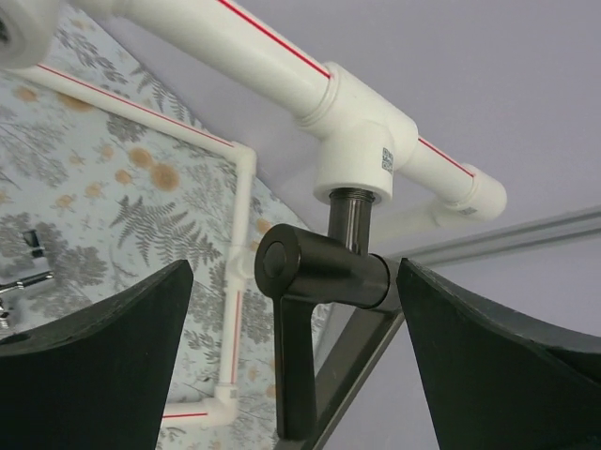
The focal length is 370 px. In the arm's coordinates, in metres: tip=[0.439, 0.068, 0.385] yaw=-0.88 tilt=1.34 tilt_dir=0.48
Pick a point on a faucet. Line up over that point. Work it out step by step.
Faucet: pixel (30, 280)
Going straight down, the gripper lands at: (293, 269)
Error right in the image ≈ -0.057 m
Error up in the image ≈ 0.051 m (measured in the arm's xy plane; from this camera angle, the point appears below the landing spot)
Image right, in the arm's axes = (cos(yaw), sin(yaw)) = (cos(-0.88), sin(-0.88)) = (0.637, -0.771)
Image up, in the arm's axes = (-sin(yaw), cos(yaw)) = (0.771, 0.637)
Move = error right × image right + error up × image up = -0.057 × (0.637, -0.771) + 0.051 × (0.771, 0.637) = (0.003, 0.076) m
New position = tip + move = (0.439, 0.068) + (0.003, 0.076) = (0.442, 0.144) m
Length of the move = √(0.003² + 0.076²) = 0.076 m
Lined up already (within 0.02 m)? 0.076 ≥ 0.02, so no
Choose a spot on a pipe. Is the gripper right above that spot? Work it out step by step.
Pipe: pixel (216, 412)
Going straight down, the gripper lands at: (293, 269)
Error right in the image ≈ 0.166 m (measured in the arm's xy plane; from this camera angle, the point appears left of the landing spot)
Error up in the image ≈ -0.084 m
Image right, in the arm's axes = (cos(yaw), sin(yaw)) = (cos(-0.88), sin(-0.88)) = (0.637, -0.771)
Image up, in the arm's axes = (-sin(yaw), cos(yaw)) = (0.771, 0.637)
Move = error right × image right + error up × image up = 0.166 × (0.637, -0.771) + (-0.084) × (0.771, 0.637) = (0.041, -0.181) m
New position = tip + move = (0.439, 0.068) + (0.041, -0.181) = (0.480, -0.113) m
Length of the move = √(0.041² + (-0.181)²) = 0.186 m
Lined up (within 0.02 m)? 0.186 ≥ 0.02, so no
